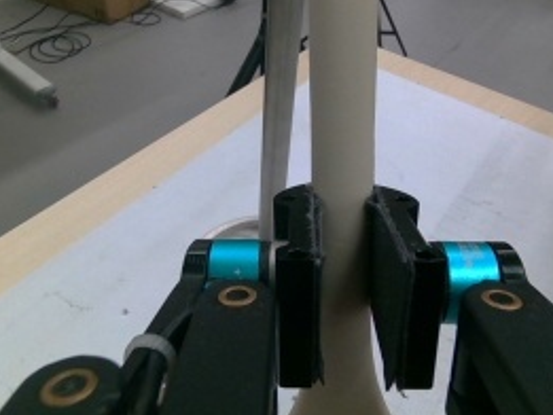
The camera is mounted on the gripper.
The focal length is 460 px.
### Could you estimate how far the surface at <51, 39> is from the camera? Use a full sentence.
The distance between the camera and the surface at <51, 39> comes out to 1.99 m.

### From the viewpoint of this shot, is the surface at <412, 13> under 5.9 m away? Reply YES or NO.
YES

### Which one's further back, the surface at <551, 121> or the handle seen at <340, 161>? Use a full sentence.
Seen from the camera, of the surface at <551, 121> and the handle seen at <340, 161> the further one is the surface at <551, 121>.

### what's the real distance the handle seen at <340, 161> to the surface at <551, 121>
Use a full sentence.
Taking depth into account, the handle seen at <340, 161> and the surface at <551, 121> are 0.68 m apart.

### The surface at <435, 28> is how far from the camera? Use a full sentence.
The z-distance from the camera to the surface at <435, 28> is 2.32 m.

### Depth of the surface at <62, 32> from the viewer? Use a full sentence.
In camera coordinates, the surface at <62, 32> has a depth of 2.04 m.

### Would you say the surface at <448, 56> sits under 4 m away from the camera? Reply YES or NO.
YES

